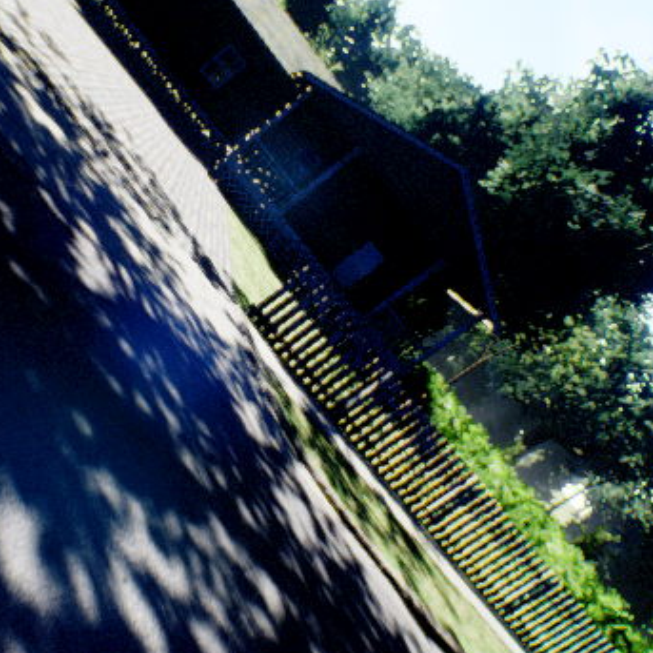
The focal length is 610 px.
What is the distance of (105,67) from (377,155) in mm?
9262

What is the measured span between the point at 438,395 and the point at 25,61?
24.1 m

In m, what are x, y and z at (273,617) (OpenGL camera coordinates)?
(-0.39, -1.87, -4.22)

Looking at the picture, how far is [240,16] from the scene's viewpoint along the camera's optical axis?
69.2 ft

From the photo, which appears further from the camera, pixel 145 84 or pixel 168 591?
pixel 145 84

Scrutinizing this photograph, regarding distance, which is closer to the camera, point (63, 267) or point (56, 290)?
point (56, 290)

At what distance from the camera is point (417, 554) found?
918 cm

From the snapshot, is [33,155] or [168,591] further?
[33,155]

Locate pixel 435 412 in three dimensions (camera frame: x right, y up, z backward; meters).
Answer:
(4.45, -3.52, -28.28)

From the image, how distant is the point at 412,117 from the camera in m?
43.1

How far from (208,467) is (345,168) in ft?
71.5

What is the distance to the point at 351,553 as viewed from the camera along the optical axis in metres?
6.70

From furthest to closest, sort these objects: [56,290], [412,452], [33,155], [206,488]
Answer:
1. [412,452]
2. [33,155]
3. [206,488]
4. [56,290]

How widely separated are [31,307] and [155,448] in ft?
4.14

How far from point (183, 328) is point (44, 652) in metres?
4.20

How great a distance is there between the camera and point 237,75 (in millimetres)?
22923

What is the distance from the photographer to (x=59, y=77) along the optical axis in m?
9.05

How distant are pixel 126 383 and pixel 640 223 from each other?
119 feet

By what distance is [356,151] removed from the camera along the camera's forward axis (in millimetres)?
19962

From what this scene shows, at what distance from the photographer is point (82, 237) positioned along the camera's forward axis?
210 inches

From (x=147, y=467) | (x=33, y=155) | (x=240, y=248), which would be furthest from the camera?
(x=240, y=248)

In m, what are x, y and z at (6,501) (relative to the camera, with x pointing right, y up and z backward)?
(-1.40, -0.76, -2.57)

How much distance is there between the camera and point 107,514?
3.19m
